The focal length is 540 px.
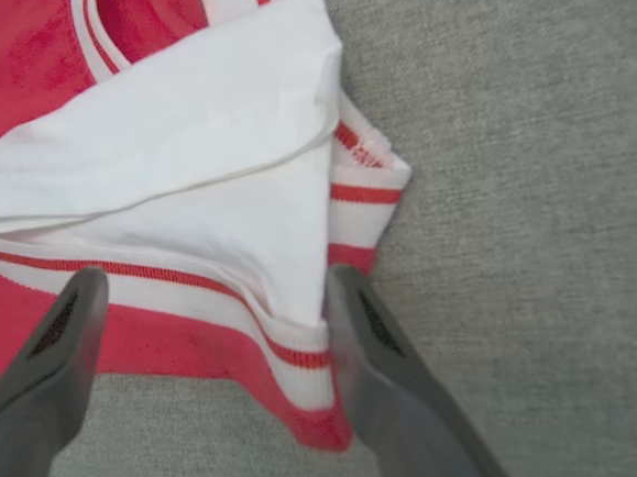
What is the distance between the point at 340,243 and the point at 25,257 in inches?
3.58

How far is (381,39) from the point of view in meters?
0.13

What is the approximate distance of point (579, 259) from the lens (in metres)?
0.11

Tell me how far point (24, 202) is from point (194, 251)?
0.05 m

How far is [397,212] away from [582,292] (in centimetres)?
3.7

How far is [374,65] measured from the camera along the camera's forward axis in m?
0.13

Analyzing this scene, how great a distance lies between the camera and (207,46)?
0.12 meters

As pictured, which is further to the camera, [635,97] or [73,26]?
[73,26]

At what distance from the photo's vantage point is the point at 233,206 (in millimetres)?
121

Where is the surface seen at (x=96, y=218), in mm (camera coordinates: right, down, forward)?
(-56, -5, 130)

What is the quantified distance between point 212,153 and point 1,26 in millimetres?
113

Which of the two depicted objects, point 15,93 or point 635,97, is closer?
point 635,97

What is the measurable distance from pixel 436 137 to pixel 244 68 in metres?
0.04

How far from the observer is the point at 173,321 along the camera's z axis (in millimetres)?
136

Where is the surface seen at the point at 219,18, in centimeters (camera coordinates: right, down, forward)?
(-2.5, -5.6, 13.2)

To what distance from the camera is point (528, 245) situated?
116 millimetres

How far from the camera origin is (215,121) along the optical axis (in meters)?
0.12

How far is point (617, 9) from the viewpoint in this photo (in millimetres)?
111

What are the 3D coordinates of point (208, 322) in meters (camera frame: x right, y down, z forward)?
(-0.027, 0.021, 0.133)

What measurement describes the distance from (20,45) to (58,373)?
13.9 centimetres
